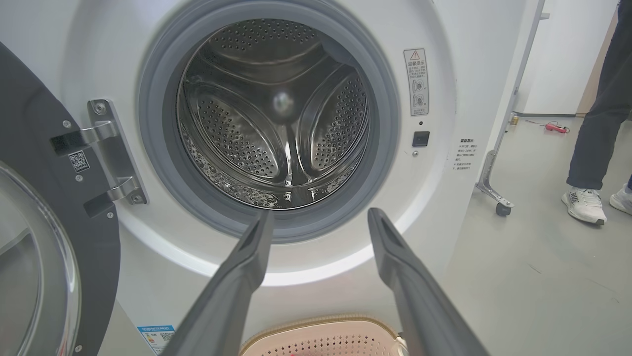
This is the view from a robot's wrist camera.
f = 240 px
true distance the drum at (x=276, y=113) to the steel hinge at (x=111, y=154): 36 centimetres.
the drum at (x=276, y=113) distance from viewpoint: 58 centimetres.
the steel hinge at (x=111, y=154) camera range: 28 centimetres.
